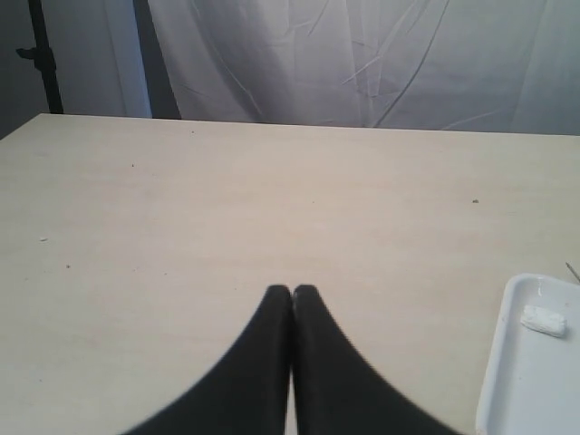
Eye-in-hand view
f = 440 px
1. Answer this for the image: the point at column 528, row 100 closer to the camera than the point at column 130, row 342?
No.
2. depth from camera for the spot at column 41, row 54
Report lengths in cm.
69
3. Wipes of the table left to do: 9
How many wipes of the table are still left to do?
9 wipes
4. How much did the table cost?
The photo doesn't show what the table cost, so I can't tell.
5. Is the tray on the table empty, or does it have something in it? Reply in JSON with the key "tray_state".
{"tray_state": "has something in it"}
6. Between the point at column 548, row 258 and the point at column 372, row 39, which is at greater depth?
point at column 372, row 39
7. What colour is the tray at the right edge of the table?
White
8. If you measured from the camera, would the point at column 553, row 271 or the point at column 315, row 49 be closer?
point at column 553, row 271
